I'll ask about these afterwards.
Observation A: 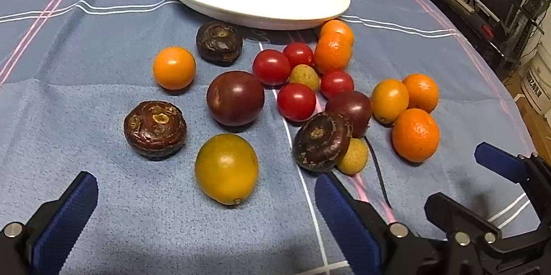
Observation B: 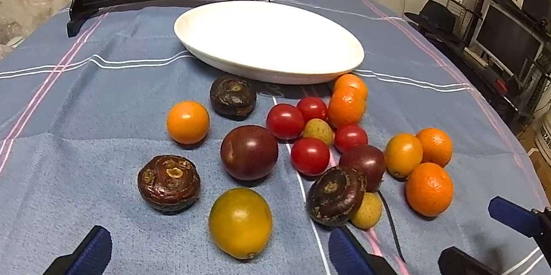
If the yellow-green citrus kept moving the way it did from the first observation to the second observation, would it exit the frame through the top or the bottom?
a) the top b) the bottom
b) the bottom
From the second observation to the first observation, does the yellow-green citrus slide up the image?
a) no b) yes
b) yes
